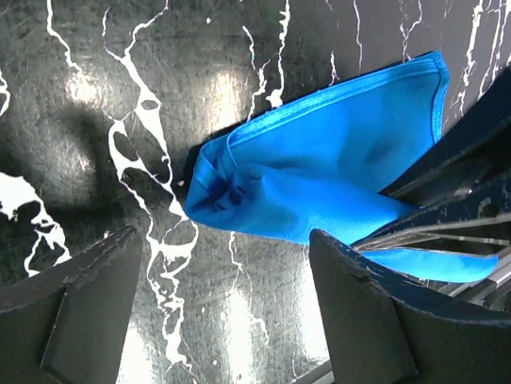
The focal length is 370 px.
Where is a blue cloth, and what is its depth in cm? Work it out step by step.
Location: (307, 167)
Opposite edges: (300, 99), (356, 239)
Apparent size = √((356 − 300)² + (239 − 99)²) = 151 px
True size ≈ 7.9 cm
Distance = focal length × true size ÷ apparent size = 370 × 7.9 ÷ 151 = 19.4 cm
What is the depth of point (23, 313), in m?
0.06
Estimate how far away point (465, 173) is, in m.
0.20
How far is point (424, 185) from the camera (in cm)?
20.2
